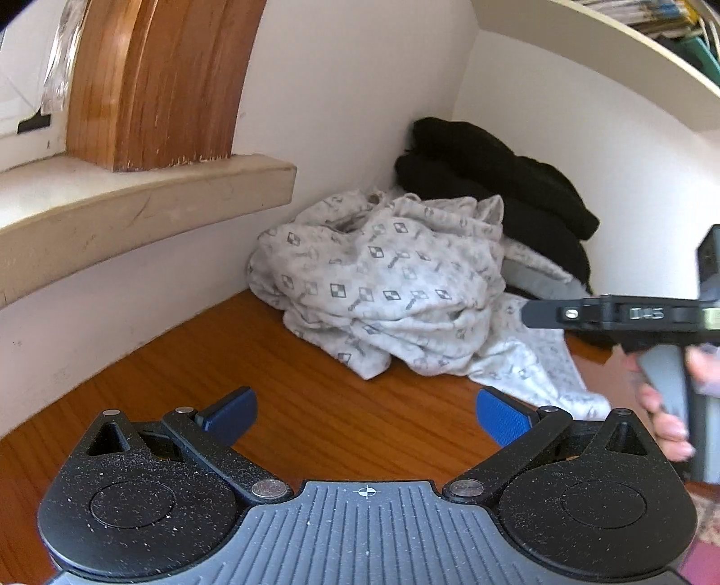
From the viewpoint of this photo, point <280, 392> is 0.19 m away.
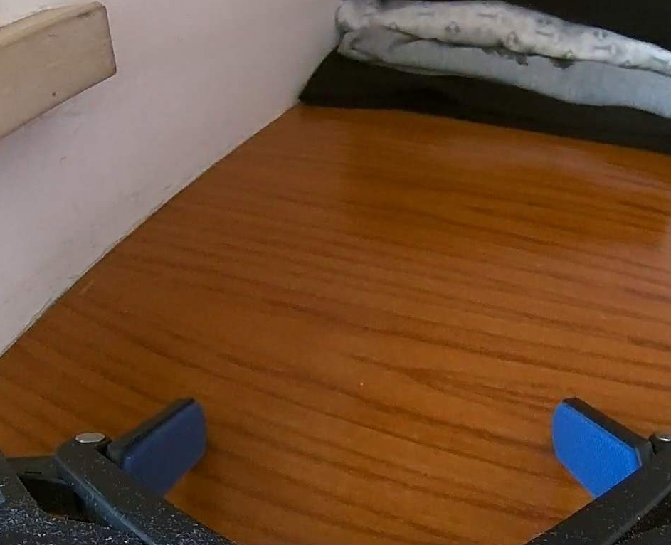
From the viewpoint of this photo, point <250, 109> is 0.32 m away.
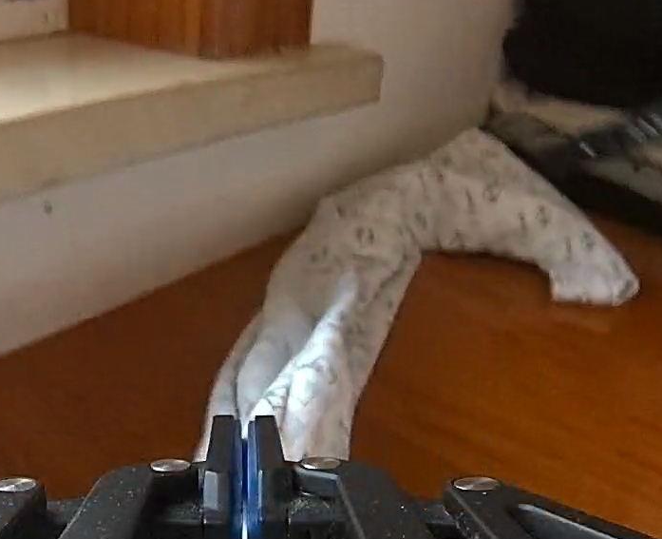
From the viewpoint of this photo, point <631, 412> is 0.31 m away.
